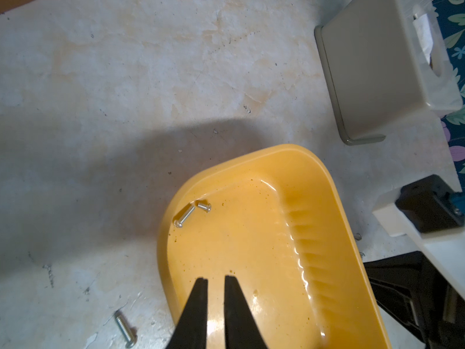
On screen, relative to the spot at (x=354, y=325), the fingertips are higher.
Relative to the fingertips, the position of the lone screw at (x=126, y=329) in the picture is lower.
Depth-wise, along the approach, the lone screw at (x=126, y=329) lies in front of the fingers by 21 millimetres.
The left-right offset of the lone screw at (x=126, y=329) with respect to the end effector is 74 millimetres to the left.
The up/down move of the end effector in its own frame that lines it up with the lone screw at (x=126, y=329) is 79 millimetres down.
